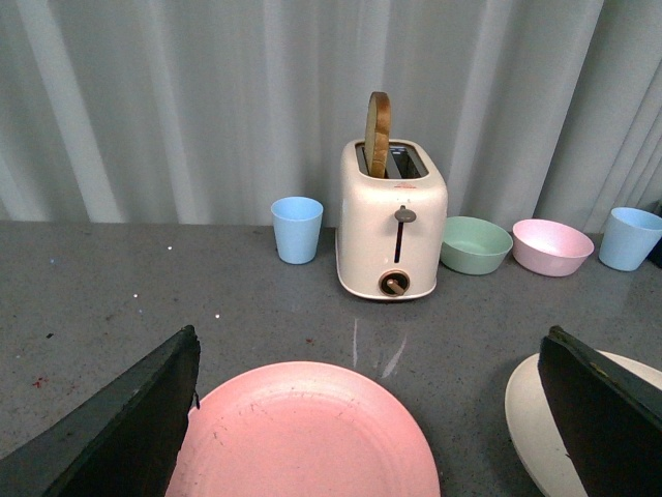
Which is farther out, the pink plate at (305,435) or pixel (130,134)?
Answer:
pixel (130,134)
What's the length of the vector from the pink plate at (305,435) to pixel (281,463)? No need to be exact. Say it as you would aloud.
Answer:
three centimetres
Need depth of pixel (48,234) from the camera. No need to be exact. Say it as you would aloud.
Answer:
seventy centimetres
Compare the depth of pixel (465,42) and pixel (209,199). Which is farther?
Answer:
pixel (209,199)
